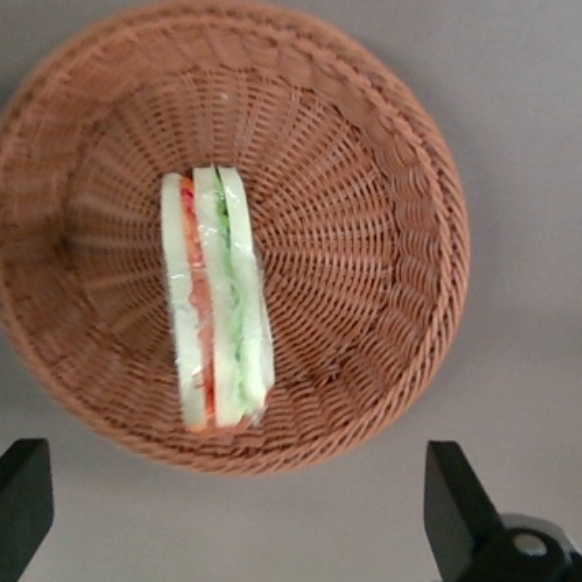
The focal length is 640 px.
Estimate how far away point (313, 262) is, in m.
0.407
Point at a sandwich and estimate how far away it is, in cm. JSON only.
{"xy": [214, 303], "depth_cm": 34.3}
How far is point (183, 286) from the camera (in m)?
0.346
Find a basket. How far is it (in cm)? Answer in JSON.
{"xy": [393, 203], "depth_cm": 39.6}
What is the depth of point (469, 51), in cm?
37.4
